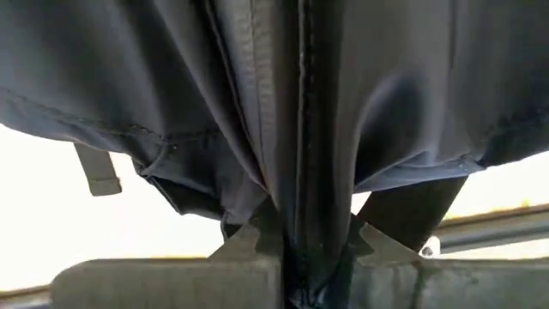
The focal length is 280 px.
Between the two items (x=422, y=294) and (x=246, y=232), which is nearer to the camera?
(x=422, y=294)

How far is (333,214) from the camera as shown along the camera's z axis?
70mm

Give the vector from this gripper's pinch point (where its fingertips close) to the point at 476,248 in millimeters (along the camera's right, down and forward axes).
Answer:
(183, 71, 151)

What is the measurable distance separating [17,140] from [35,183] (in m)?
0.039

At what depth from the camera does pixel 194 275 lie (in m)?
0.034

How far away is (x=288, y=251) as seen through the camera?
7.2 centimetres

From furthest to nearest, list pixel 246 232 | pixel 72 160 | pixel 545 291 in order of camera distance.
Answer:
pixel 72 160, pixel 246 232, pixel 545 291

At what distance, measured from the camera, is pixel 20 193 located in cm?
24.1

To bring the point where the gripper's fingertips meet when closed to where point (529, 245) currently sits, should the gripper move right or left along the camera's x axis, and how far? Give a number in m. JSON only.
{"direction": "right", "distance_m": 0.231}

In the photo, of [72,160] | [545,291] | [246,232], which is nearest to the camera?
[545,291]

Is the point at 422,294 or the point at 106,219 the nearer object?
the point at 422,294

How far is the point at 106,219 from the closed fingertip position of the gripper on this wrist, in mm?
215

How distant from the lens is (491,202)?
0.253m

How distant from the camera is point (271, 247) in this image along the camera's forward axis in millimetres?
62

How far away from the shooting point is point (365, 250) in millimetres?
61

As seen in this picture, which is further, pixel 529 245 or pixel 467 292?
pixel 529 245

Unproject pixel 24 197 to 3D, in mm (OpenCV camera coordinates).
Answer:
(-219, 39, 242)

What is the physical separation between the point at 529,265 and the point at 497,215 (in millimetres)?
288

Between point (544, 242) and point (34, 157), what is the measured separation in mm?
462

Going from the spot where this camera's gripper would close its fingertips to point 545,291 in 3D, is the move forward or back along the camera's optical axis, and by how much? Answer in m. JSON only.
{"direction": "back", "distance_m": 0.075}

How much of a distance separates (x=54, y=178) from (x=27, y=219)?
0.052 meters

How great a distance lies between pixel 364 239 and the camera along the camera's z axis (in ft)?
0.216

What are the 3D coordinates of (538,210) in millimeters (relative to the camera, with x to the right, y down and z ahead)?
(245, 52, 253)

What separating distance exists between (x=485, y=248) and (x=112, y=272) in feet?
1.068

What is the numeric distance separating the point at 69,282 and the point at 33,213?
0.288 metres

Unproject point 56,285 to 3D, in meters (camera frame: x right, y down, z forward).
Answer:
(-0.027, 0.016, 0.034)

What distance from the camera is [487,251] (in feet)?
0.858
